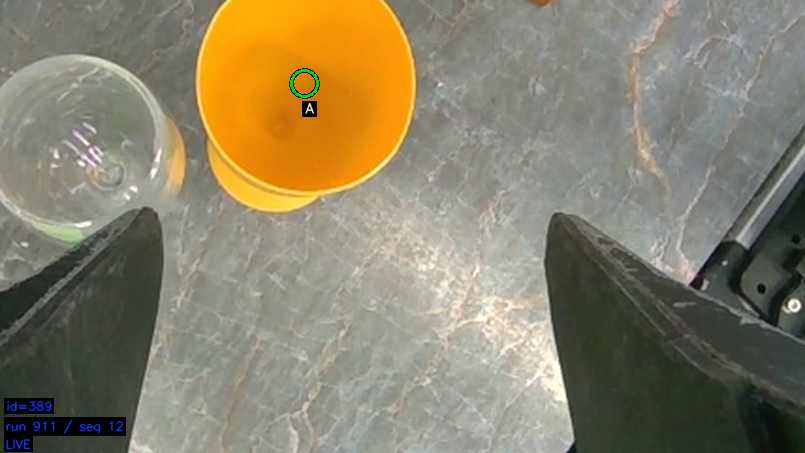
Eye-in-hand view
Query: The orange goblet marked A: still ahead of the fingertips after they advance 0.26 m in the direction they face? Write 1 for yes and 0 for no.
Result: 0
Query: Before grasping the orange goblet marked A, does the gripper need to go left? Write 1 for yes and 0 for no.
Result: 1
